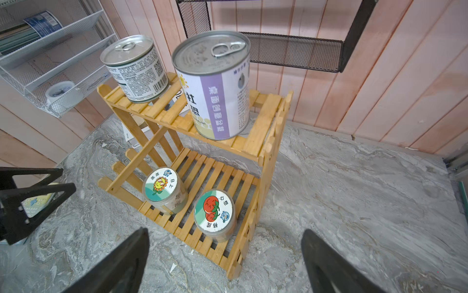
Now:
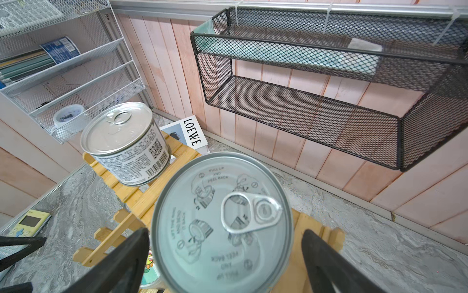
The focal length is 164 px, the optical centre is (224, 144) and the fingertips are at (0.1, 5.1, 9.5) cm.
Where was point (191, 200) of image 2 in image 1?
[193, 52]
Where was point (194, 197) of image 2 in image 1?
[194, 51]
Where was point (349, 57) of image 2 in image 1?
out of view
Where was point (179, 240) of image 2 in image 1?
[189, 64]
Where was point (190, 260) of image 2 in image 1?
[197, 68]
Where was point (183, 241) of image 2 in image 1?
[192, 64]
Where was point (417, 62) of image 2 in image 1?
out of view
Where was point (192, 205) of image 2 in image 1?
[194, 54]
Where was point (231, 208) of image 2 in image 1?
[217, 50]
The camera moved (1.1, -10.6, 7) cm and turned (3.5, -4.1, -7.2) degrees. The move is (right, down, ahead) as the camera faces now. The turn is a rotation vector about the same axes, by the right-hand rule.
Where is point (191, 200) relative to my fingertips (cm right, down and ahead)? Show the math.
In image 1: (193, 52)
Lens distortion: small, but non-square pixels can throw off triangulation
Depth by eye ≈ 9.6 cm
Right of the camera ≈ -1.9 cm
Down from the camera ≈ 3.0 cm
Offset = (right, down, depth) - fingertips = (-1.9, 3.0, 9.6) - (0.1, 5.1, 9.5) = (-2.0, -2.1, 0.1) cm
Between the fingers? maybe
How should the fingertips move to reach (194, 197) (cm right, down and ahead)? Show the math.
In image 1: (194, 51)
Lens distortion: small, but non-square pixels can throw off triangulation
Depth by eye ≈ 9.7 cm
Right of the camera ≈ -1.8 cm
Down from the camera ≈ 2.9 cm
Offset = (right, down, depth) - fingertips = (-1.8, 2.9, 9.7) - (0.1, 5.1, 9.5) = (-1.9, -2.2, 0.2) cm
Between the fingers? no
